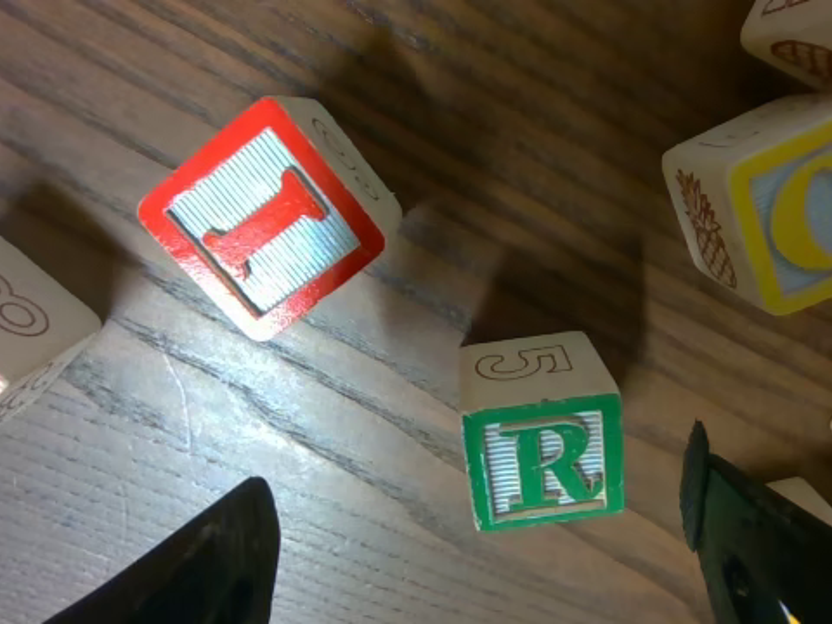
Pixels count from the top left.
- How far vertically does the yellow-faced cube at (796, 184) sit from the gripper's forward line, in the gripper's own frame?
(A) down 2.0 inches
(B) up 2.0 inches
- B
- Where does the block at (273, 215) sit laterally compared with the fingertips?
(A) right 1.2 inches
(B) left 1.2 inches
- B
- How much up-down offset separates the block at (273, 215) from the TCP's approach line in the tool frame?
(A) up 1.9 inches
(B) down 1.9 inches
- A
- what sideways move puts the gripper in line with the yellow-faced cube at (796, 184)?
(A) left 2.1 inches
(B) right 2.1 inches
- B
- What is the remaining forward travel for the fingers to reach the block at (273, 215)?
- 0.6 inches
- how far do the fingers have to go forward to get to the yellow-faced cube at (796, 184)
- 0.8 inches
